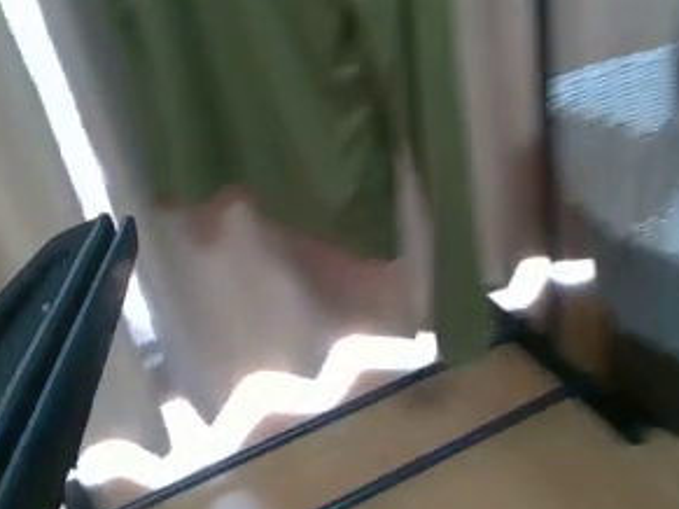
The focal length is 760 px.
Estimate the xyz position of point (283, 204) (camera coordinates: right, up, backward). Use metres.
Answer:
(-0.066, 0.060, -0.915)

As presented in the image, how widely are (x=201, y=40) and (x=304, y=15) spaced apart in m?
0.17

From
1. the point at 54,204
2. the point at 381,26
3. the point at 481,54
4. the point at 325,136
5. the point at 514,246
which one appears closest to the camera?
the point at 381,26

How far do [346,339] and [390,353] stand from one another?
0.266ft

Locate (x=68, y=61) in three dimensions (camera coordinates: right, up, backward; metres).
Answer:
(-0.312, 0.223, -0.895)

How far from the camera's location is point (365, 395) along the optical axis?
4.119ft

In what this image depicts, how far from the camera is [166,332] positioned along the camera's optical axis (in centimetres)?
112.2

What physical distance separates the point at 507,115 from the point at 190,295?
1.851ft

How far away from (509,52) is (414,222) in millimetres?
411

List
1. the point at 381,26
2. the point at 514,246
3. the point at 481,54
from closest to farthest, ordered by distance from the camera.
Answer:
the point at 381,26
the point at 481,54
the point at 514,246

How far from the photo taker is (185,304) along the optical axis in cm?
112.6

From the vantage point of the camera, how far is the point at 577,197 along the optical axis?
1.03 m

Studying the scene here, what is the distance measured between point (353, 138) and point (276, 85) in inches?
3.82

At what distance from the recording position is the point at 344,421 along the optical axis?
3.991 ft

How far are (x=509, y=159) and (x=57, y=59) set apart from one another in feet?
2.33

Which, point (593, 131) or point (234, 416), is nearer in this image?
point (593, 131)

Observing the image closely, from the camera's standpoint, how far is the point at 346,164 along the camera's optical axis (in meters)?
0.82

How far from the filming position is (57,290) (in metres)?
0.16

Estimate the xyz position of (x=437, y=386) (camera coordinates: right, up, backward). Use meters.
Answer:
(0.160, -0.214, -1.245)

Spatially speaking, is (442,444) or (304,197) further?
(442,444)

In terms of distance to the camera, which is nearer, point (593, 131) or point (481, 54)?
point (593, 131)

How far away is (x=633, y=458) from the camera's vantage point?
1.06 meters

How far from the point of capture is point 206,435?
122.4 cm
